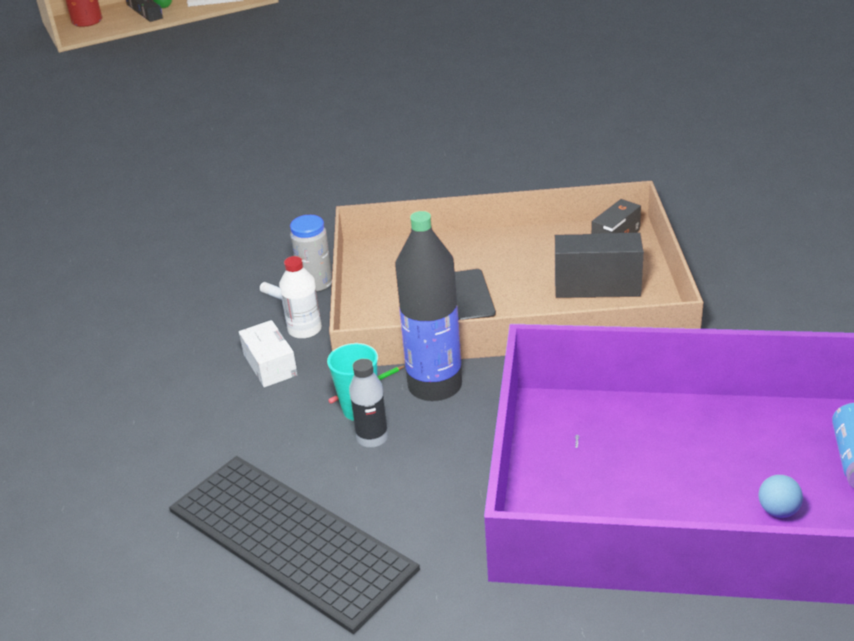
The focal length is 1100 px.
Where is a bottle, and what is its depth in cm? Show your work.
Position in the image: (368, 405)
Endpoints: (351, 404), (383, 400)
Size in pixels = √((383 − 351)² + (404 − 400)²) = 32 px
Actual size ≈ 4.8 cm
Distance from the camera = focal length × actual size ÷ size in pixels = 1100 × 4.8 ÷ 32 = 165.0 cm
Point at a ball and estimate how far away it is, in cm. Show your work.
Position in the image: (781, 496)
Endpoints: (759, 496), (802, 496)
Size in pixels = 802 − 759 = 43 px
Actual size ≈ 5.5 cm
Distance from the camera = focal length × actual size ÷ size in pixels = 1100 × 5.5 ÷ 43 = 140.7 cm
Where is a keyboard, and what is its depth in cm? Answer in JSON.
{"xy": [296, 542], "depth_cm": 148.7}
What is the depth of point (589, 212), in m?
2.12
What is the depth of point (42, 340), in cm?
193.6
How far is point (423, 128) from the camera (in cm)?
249.6
